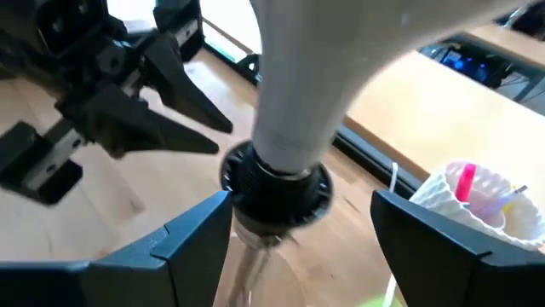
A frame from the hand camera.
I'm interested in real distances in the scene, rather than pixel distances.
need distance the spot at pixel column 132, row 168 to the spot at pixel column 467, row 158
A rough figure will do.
approx 65 centimeters
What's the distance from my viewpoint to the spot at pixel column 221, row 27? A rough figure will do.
82 centimeters, roughly.
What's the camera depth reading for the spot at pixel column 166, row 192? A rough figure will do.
It's roughly 36 centimeters from the lens.
